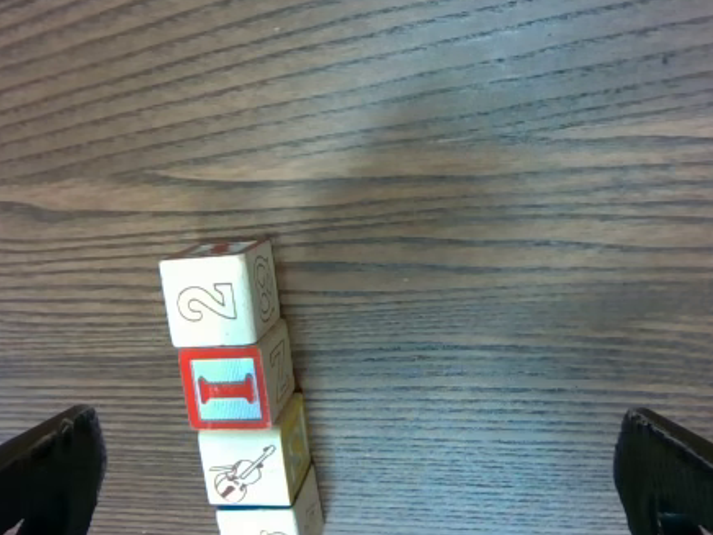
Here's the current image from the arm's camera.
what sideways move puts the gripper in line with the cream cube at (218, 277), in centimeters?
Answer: left 4.5 centimeters
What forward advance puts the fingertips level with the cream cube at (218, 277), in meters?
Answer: 0.080 meters
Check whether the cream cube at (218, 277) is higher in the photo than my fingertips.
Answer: yes
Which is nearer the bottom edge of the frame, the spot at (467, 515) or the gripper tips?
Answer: the spot at (467, 515)
